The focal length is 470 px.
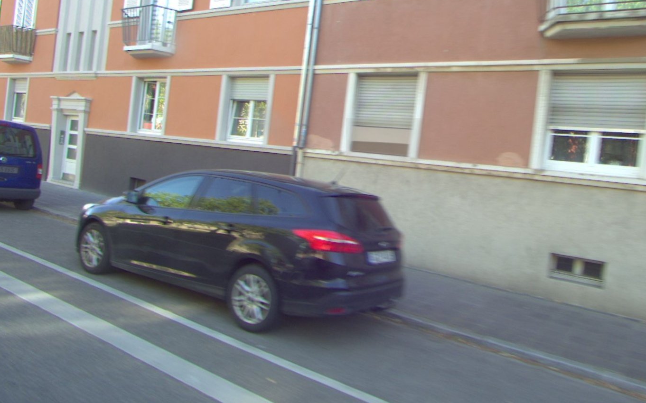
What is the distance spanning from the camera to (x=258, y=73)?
10.8 m

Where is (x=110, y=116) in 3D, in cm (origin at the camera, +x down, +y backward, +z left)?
(-241, -1449, 616)

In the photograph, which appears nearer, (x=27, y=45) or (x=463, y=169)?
(x=463, y=169)

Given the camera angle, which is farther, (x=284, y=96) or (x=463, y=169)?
(x=284, y=96)

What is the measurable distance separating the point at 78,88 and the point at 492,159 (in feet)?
44.5

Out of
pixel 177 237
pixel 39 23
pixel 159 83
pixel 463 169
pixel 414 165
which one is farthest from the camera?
pixel 39 23

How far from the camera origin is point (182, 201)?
5.50 metres

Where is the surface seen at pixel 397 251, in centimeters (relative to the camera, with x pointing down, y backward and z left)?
(53, -507, -81)

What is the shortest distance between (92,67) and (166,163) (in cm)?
500

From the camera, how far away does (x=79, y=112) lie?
15239mm

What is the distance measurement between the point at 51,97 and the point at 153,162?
608 centimetres

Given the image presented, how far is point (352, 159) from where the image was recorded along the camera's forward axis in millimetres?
9088

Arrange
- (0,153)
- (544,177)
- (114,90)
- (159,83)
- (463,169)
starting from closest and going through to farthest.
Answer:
(544,177) < (463,169) < (0,153) < (159,83) < (114,90)

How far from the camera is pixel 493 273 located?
291 inches

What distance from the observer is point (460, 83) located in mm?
7852

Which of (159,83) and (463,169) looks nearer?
(463,169)

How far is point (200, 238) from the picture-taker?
4974mm

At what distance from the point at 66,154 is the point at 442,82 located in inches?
529

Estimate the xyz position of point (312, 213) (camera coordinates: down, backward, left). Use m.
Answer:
(0.11, -4.45, 0.09)

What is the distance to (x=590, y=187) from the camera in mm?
6534

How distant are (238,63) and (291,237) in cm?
783

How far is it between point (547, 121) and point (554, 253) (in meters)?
1.99

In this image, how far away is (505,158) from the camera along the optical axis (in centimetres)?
736
